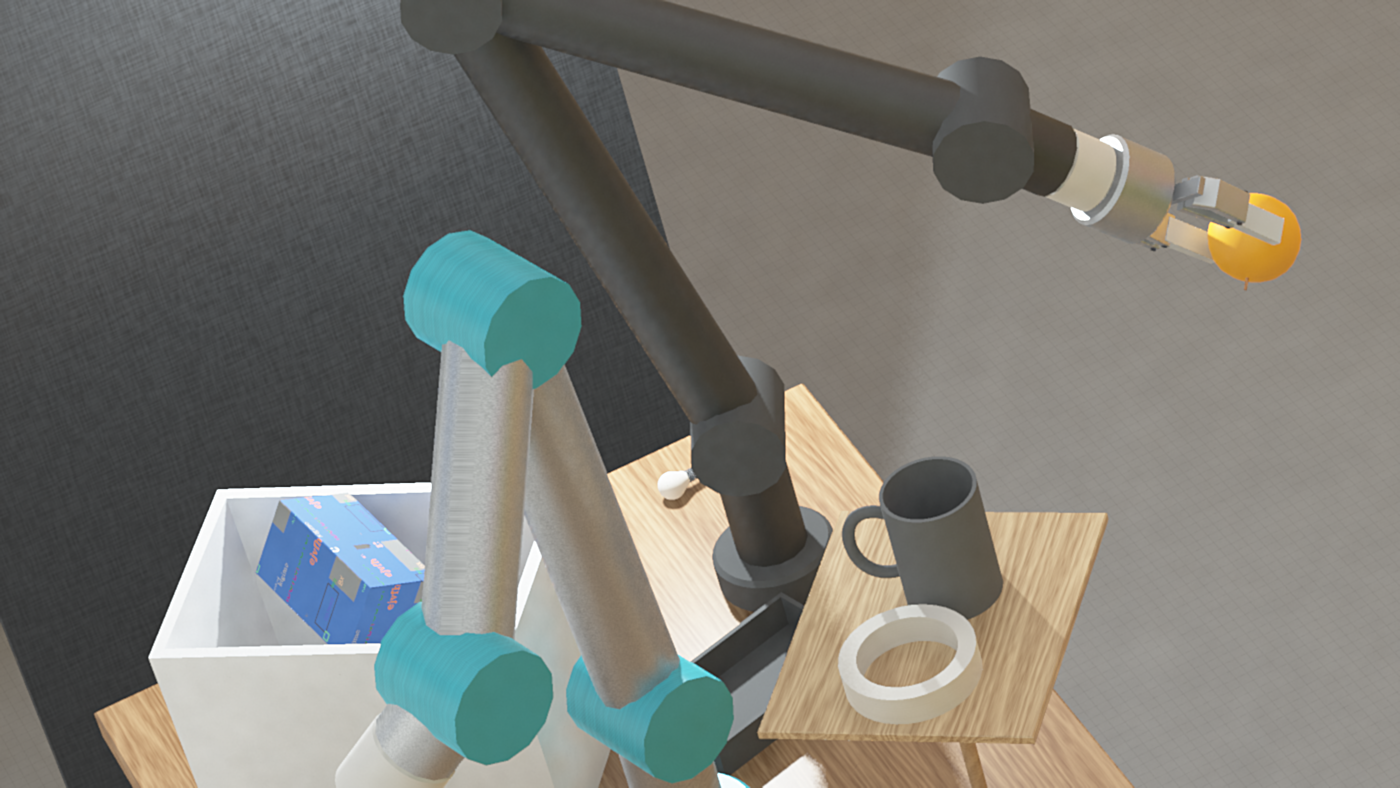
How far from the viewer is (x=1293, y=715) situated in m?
5.966

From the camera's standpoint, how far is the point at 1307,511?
20.330ft

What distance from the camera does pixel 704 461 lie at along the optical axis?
4924 millimetres

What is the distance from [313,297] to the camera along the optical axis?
5.440 metres

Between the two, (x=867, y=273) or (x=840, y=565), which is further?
(x=867, y=273)

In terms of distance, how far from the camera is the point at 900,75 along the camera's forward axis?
4.693 metres

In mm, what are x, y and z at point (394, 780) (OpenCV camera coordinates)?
(-220, 279, 4418)

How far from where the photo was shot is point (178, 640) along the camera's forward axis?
483.5 centimetres

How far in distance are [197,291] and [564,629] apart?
70.2cm

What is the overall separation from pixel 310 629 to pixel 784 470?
412mm

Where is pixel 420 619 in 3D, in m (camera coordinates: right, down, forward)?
(-0.201, 0.162, 4.398)

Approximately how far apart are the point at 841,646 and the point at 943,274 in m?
2.157

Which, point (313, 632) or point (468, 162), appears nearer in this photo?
point (313, 632)

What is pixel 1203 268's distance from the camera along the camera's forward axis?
21.462ft

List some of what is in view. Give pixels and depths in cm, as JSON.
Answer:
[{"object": "box", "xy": [339, 568], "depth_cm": 481.2}]

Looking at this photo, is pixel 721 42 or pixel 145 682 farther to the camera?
pixel 145 682

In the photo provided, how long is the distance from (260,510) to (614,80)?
693mm

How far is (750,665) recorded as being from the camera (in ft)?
16.301
